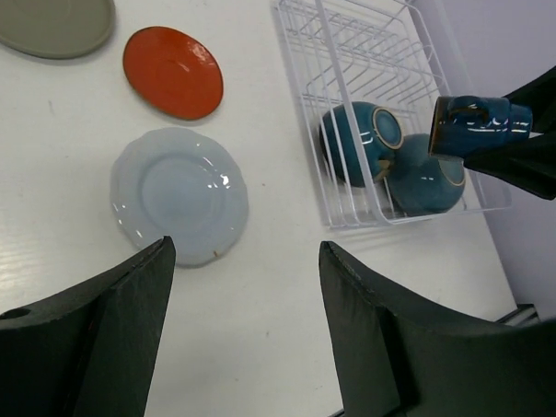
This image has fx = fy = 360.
Hooking the mug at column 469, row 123 and towing it leftward across the picture would take it which way, toward the centre or away from the centre?

Toward the centre.

If the image centre were the origin and the x-axis pointed left, would the mug's x value be positive or negative?

Negative.

